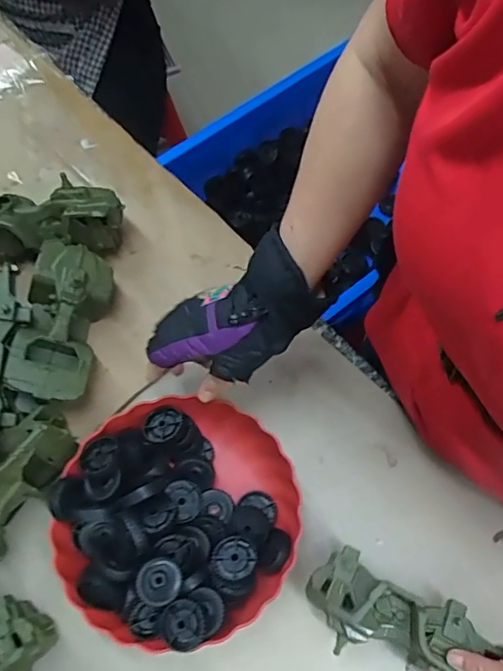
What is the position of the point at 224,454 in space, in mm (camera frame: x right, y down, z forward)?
(-30, 135, 548)

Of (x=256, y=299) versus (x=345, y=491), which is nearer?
(x=256, y=299)

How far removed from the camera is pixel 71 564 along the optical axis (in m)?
0.485

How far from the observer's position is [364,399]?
570mm

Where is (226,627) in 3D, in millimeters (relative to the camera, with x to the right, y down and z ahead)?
(-24, 278, 442)

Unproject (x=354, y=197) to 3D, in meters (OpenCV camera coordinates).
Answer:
(0.083, -0.108, 0.393)

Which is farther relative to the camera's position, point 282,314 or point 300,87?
point 300,87

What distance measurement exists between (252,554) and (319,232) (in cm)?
32.0

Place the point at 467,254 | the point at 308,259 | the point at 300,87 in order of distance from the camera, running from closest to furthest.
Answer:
1. the point at 467,254
2. the point at 308,259
3. the point at 300,87

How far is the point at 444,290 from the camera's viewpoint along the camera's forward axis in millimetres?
228

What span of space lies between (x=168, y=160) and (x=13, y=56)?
0.244 metres

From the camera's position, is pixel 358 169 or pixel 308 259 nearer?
pixel 358 169

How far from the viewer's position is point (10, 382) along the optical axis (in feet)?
1.710

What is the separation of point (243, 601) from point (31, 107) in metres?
0.710

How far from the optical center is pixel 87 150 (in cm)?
72.0

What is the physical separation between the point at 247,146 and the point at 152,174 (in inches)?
11.74

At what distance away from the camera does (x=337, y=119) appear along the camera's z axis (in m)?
0.370

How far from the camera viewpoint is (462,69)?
194 millimetres

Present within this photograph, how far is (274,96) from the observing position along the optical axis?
905 millimetres

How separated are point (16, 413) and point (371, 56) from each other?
46.6 cm

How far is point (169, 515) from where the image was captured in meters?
0.476

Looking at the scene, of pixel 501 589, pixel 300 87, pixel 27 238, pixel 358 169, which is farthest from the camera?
pixel 300 87

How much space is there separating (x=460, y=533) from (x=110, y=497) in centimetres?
38.1
